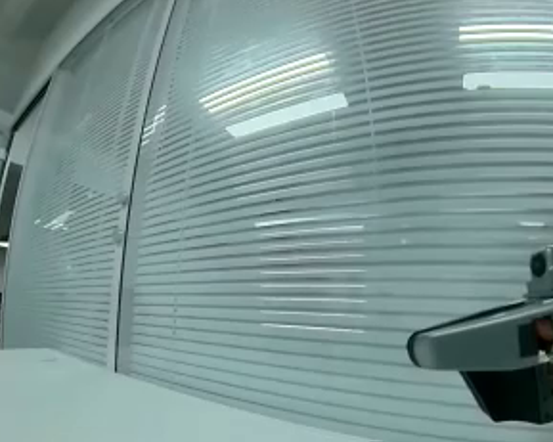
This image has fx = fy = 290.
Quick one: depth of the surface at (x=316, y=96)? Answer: 571 millimetres
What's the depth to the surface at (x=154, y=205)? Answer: 661 millimetres
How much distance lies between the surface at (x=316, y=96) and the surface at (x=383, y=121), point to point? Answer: 142 millimetres
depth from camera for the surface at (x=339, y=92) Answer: 553 millimetres
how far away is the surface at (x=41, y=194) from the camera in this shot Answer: 1054 millimetres
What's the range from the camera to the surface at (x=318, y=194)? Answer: 501 millimetres
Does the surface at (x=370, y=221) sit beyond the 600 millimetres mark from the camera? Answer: No
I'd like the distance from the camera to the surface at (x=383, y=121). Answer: 497 millimetres
